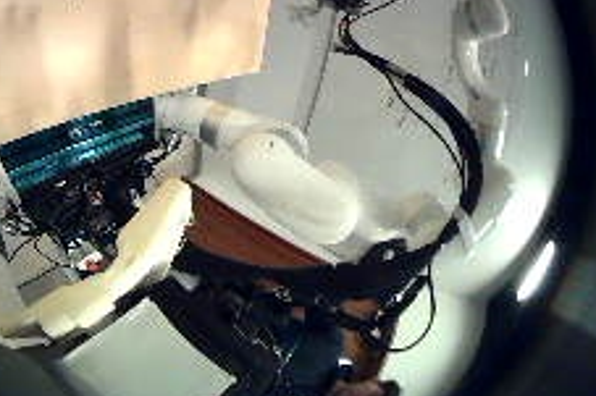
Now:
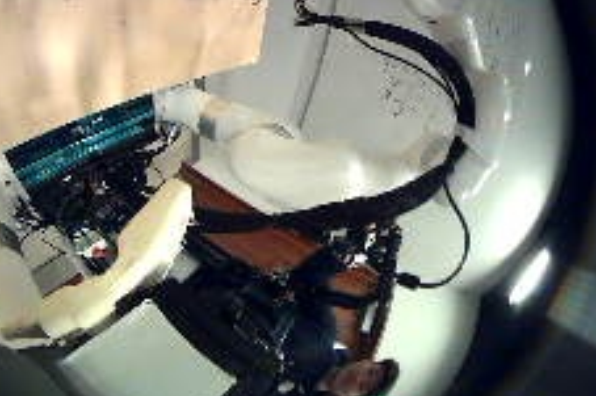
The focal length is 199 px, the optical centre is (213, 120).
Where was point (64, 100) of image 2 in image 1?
[61, 101]
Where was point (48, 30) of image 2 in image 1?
[48, 26]
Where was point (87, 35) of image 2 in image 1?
[88, 34]
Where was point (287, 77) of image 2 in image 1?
[289, 88]
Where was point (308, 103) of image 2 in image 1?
[310, 114]
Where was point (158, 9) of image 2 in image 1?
[161, 12]
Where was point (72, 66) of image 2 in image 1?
[71, 65]
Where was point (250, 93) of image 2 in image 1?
[252, 104]
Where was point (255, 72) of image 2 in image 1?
[257, 83]
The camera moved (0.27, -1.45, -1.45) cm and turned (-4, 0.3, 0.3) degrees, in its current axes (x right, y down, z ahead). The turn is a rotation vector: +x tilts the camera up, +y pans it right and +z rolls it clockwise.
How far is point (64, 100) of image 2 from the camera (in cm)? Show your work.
In image 1: (61, 101)
Lens distortion: too large to triangulate
Estimated depth: about 25.4 cm
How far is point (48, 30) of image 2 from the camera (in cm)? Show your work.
In image 1: (48, 26)
Lens distortion: too large to triangulate
Estimated depth: about 19.5 cm
